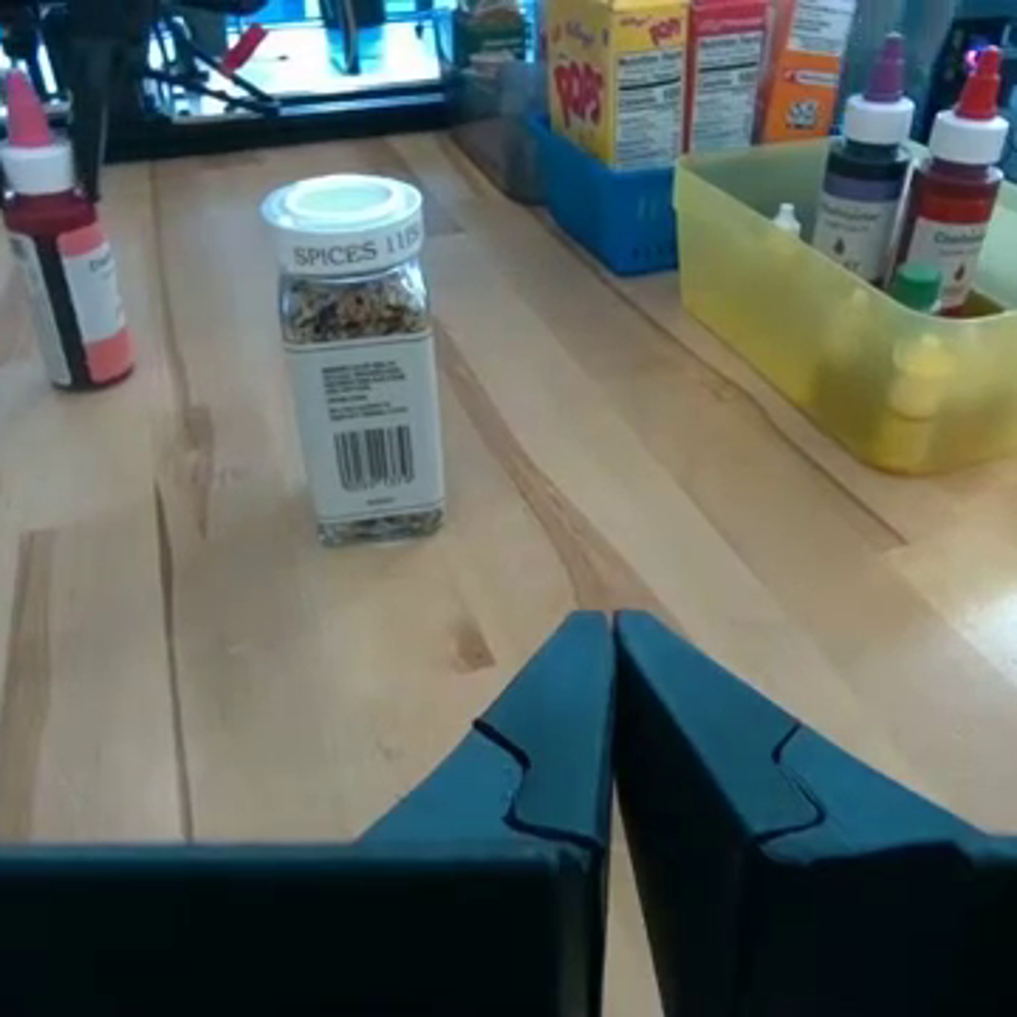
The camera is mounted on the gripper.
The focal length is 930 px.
- Planning a pinch grasp: is the spice jar seen at (x=348, y=227) narrower than the 0.7 inches finger gap? Answer yes or no.
- no
- How far does the spice jar seen at (x=348, y=227) extend at its longest? A rough figure will do.
- The longest side of the spice jar seen at (x=348, y=227) is approximately 4 inches.
- What depth does the camera see the shallow yellow plastic tray seen at (x=944, y=394) at? A rough figure will do.
- The distance from the camera to the shallow yellow plastic tray seen at (x=944, y=394) comes out to 12 inches.
- Can you tell how far the spice jar seen at (x=348, y=227) is from the camera? A rough figure will do.
- The estimated depth of the spice jar seen at (x=348, y=227) from the camera is 10 inches.
